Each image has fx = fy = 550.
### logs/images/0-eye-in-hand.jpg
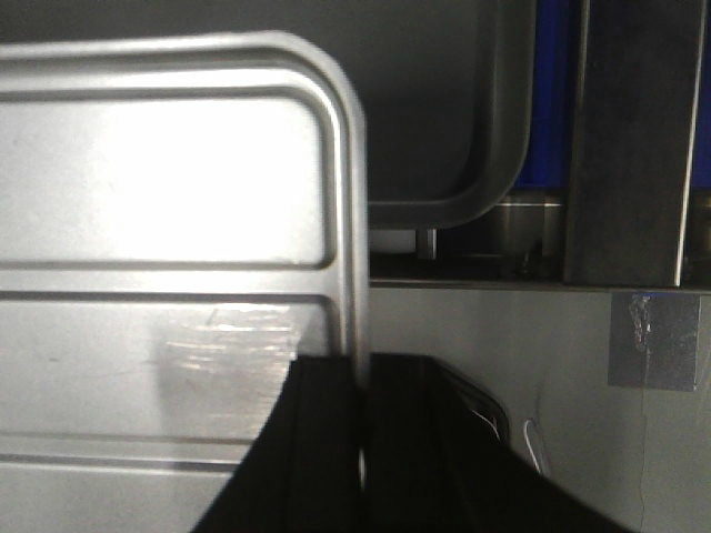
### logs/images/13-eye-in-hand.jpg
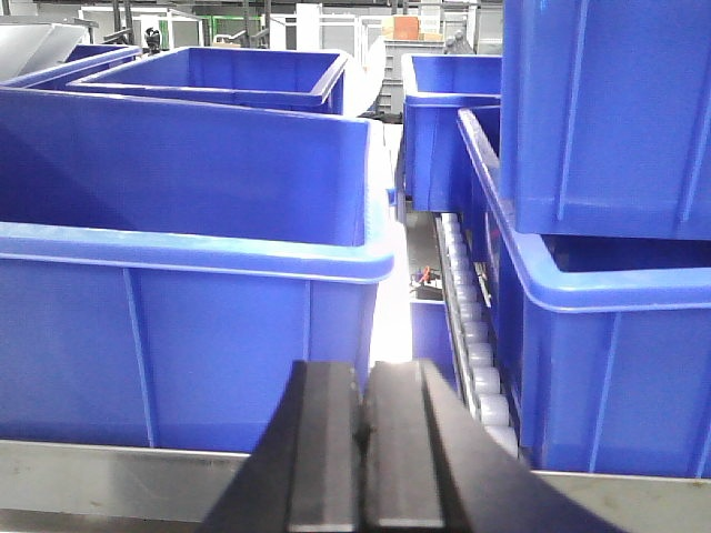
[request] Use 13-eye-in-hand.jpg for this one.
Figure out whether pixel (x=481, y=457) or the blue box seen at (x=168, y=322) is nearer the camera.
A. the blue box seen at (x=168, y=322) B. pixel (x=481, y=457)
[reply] B. pixel (x=481, y=457)
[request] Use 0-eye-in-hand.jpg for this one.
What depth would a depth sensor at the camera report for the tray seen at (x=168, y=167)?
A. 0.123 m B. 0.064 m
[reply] A. 0.123 m
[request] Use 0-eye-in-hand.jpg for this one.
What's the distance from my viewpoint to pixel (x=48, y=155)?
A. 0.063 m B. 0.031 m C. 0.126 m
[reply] C. 0.126 m
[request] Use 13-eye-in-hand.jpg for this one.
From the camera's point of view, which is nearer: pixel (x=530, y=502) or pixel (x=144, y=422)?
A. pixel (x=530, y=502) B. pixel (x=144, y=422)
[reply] A. pixel (x=530, y=502)
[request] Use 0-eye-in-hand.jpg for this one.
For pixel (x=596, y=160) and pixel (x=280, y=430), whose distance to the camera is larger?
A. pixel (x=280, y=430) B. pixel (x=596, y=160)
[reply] B. pixel (x=596, y=160)
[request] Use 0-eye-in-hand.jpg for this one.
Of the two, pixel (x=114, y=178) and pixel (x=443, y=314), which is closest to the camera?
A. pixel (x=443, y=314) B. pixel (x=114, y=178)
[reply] B. pixel (x=114, y=178)
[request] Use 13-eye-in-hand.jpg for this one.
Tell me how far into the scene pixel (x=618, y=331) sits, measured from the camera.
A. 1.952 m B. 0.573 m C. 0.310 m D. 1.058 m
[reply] C. 0.310 m
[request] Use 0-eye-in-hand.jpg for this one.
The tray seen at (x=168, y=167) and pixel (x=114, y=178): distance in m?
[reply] 0.013 m.
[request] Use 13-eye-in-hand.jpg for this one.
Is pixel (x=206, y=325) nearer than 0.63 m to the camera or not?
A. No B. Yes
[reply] B. Yes
